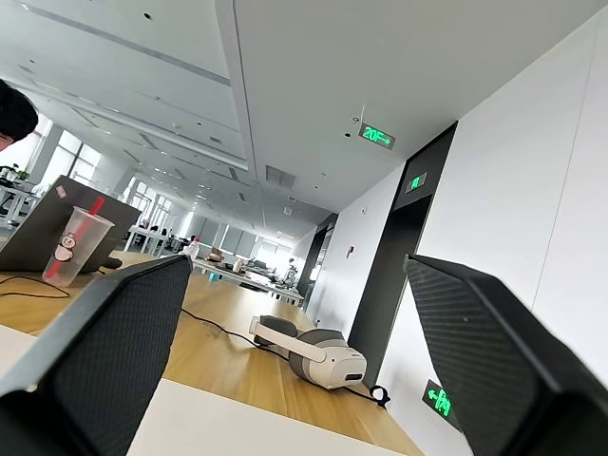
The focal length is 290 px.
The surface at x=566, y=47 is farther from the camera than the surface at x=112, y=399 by 134 centimeters.
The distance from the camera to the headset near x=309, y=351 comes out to 57 centimeters.
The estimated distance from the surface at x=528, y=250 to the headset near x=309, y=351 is 114 centimeters.
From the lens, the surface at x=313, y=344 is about 58 centimeters away.
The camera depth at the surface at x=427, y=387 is 149 centimeters.
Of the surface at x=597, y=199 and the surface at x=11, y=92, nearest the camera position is the surface at x=11, y=92.
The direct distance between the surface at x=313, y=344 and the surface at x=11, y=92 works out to 105 centimeters.
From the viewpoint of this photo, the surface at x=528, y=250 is 120 centimeters away.
